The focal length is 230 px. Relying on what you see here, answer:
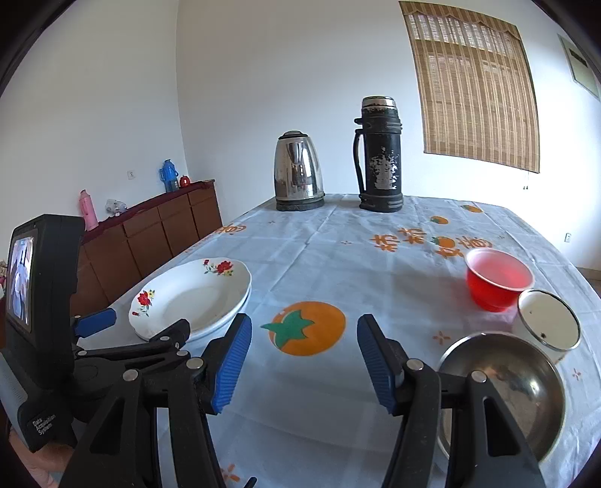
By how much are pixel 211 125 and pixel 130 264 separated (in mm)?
1654

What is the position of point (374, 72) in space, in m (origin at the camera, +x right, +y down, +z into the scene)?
(0.570, -1.487, 1.334)

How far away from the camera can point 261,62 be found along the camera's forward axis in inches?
61.72

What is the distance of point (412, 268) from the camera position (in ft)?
1.137

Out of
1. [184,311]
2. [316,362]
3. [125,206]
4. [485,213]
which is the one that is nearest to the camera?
[316,362]

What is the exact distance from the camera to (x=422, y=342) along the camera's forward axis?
0.214 meters

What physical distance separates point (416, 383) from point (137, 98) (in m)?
2.922

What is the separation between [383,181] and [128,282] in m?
1.995

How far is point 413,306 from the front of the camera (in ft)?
0.874

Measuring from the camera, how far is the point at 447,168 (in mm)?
1497

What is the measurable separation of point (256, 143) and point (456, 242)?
208.5cm

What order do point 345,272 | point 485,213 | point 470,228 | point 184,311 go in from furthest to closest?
point 485,213 → point 470,228 → point 345,272 → point 184,311

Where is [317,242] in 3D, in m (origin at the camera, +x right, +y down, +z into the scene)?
(0.030, -0.032, 0.470)

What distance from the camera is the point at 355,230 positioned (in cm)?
50.6

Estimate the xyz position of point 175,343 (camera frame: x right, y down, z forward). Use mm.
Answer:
(-89, 60, 137)

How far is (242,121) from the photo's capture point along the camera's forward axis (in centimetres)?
194.4

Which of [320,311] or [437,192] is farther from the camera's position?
[437,192]

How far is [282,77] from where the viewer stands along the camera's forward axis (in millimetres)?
1597

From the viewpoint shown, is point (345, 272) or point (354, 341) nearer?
point (354, 341)

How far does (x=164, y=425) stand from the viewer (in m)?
0.144

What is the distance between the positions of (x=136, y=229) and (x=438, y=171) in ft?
8.372

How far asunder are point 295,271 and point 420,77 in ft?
6.355

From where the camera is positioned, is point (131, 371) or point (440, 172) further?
point (440, 172)
